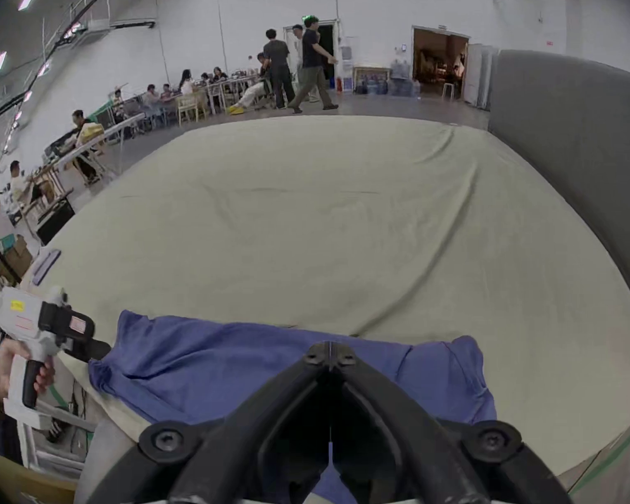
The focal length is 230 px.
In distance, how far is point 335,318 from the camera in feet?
1.04

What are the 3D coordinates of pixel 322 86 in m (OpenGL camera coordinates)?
(0.096, 2.968, -3.522)

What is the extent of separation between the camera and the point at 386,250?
1.314 feet

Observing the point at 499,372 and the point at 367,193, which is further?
the point at 367,193

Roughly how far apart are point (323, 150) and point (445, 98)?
6740 millimetres

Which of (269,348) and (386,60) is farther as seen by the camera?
(386,60)

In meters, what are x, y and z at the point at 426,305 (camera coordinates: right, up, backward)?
(0.161, -0.079, -0.311)

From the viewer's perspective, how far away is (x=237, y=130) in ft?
3.74

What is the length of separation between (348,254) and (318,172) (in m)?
0.33

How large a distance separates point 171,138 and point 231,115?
1301 mm

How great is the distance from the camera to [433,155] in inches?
27.13

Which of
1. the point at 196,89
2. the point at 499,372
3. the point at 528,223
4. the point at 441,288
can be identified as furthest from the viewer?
the point at 196,89

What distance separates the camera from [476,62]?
359.1 centimetres

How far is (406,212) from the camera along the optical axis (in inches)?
18.63

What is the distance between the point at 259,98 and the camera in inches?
160.37

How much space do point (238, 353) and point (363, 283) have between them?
207mm

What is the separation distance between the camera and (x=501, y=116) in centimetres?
80.5

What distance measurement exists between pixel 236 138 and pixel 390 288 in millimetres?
1034

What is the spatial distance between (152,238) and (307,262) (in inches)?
16.03

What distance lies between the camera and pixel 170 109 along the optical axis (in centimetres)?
449.4

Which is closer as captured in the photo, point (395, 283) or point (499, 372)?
point (499, 372)

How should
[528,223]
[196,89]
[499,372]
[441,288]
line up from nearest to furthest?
[499,372]
[441,288]
[528,223]
[196,89]

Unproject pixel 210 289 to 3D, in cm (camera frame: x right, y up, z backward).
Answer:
(-17.8, -6.4, -37.3)
